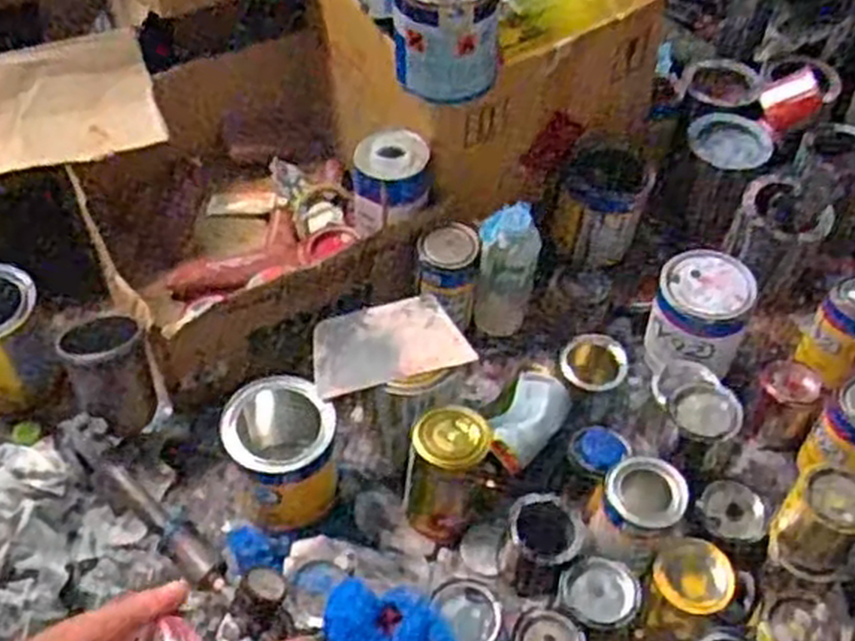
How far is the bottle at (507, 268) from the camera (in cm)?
104.6
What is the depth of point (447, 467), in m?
0.894
